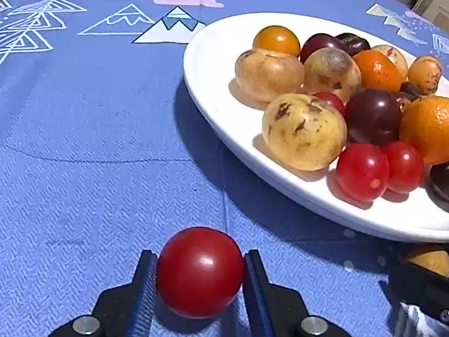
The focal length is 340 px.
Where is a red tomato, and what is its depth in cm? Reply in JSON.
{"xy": [199, 263], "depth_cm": 10.9}
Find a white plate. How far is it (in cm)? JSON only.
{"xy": [310, 193], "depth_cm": 13.8}
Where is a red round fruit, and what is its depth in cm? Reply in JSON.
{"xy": [406, 162], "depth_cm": 16.7}
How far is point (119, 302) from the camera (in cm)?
8.9
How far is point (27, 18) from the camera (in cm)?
34.1
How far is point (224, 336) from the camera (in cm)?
13.0
